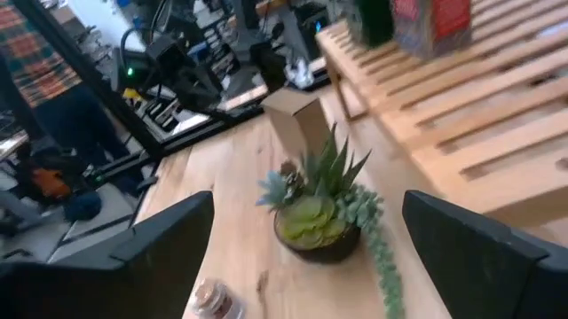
The gripper tips — how far from the jar?
a) 51.7 cm
b) 106.6 cm
c) 12.2 cm
d) 25.1 cm

d

